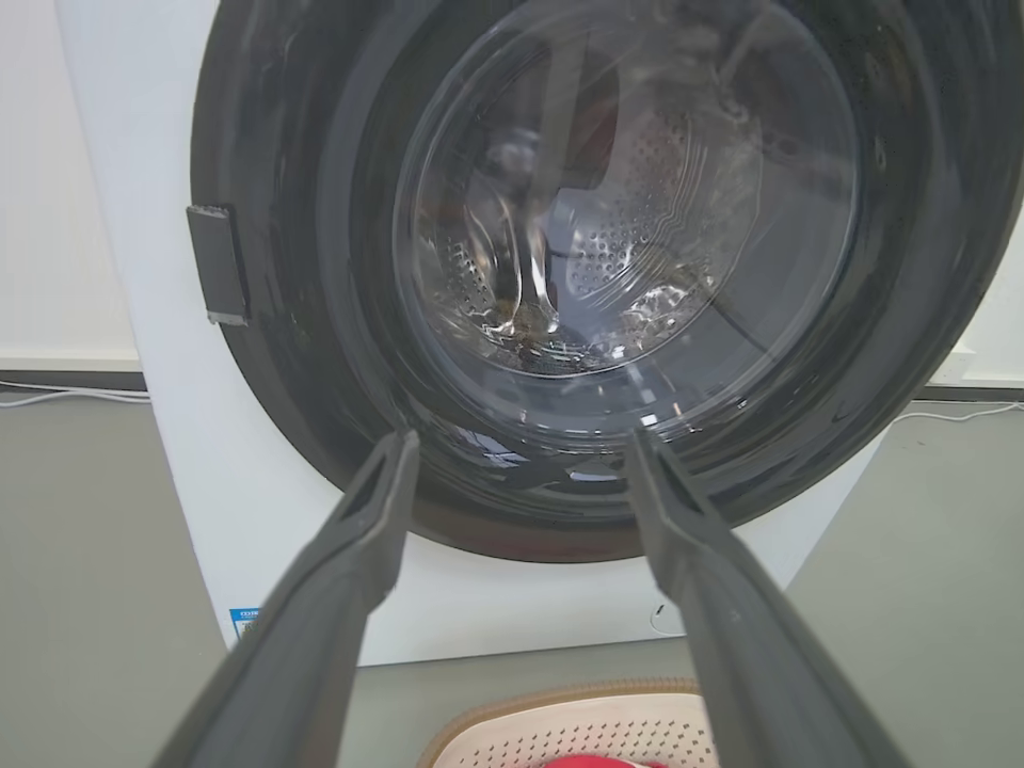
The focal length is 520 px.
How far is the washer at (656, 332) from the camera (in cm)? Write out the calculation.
True span ≈ 52.2 cm
Opposite edges: (134, 332), (960, 332)
Apparent span = 960 − 134 = 826 px
Distance from the camera = focal length × true span ÷ apparent span = 520 × 52.2 ÷ 826 = 32.9 cm
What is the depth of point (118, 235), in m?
0.261
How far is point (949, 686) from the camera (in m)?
0.493
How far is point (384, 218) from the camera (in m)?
0.289
